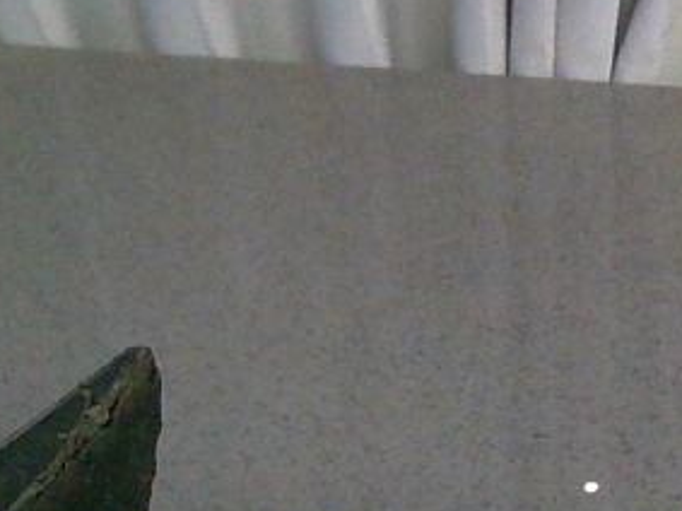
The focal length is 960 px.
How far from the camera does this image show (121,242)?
0.552 metres

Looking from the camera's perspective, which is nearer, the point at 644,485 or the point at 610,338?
the point at 644,485

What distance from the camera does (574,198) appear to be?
1.765ft

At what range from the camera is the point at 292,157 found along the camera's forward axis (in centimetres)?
60.8

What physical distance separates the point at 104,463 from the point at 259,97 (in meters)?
0.605

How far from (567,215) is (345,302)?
13.6 centimetres

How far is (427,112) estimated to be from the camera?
638mm

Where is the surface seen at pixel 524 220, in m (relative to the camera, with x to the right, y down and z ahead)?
(0.102, -0.019, 0.527)

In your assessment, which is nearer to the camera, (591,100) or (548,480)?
(548,480)

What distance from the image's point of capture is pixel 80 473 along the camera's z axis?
8.7cm

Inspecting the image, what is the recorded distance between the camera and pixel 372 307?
48.4cm

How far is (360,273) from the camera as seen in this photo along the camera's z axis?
1.662 ft

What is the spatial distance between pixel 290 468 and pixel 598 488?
0.125 m

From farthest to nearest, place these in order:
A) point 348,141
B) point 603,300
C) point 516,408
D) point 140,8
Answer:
point 140,8, point 348,141, point 603,300, point 516,408

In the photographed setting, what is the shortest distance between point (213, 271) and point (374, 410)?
13.9cm

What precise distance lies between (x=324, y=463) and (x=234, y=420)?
0.049 meters

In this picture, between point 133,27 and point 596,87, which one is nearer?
point 596,87

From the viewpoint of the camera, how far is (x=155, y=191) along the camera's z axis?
1.940 feet

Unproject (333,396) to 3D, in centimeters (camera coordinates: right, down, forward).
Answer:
(-0.2, 6.2, 43.9)

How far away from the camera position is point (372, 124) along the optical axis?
63.1cm

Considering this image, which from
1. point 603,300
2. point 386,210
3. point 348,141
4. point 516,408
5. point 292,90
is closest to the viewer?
point 516,408

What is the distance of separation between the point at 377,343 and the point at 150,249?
0.151 metres

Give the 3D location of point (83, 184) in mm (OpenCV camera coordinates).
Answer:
(-154, -44, 607)
